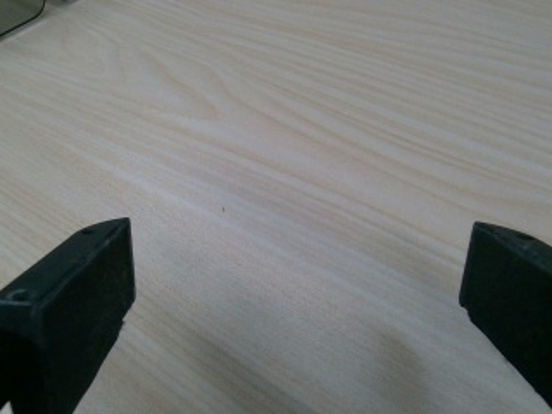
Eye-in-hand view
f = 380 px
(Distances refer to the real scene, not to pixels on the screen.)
Q1. For the log: distance between the spot at pixel (532, 18) and the spot at pixel (485, 111)?
A1. approximately 9.6 cm

Q2. Which would the camera see as farther away: the spot at pixel (445, 233) or the spot at pixel (485, 111)?
A2. the spot at pixel (485, 111)

Q3. Which is the far one, the spot at pixel (357, 175) or the spot at pixel (532, 18)?
A3. the spot at pixel (532, 18)

Q4. Who's closer to the camera, the spot at pixel (207, 240) or the spot at pixel (451, 95)?
A4. the spot at pixel (207, 240)

